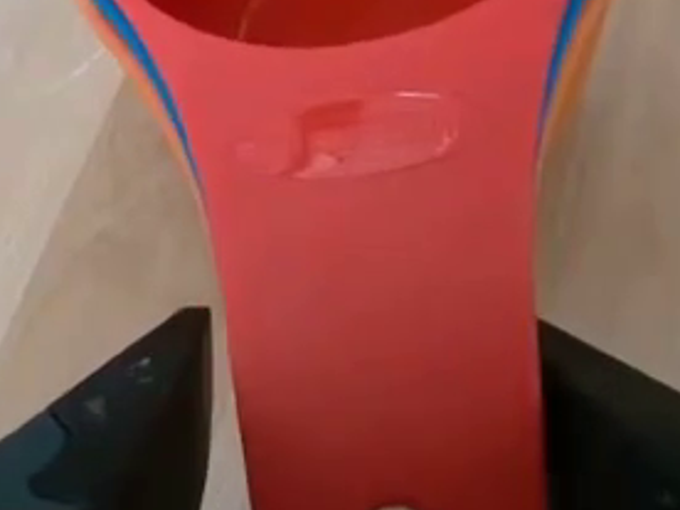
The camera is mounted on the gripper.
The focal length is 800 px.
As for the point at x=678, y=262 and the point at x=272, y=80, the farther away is the point at x=678, y=262.
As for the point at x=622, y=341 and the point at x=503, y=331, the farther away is the point at x=622, y=341.
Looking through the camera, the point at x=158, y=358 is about 87 millimeters away.
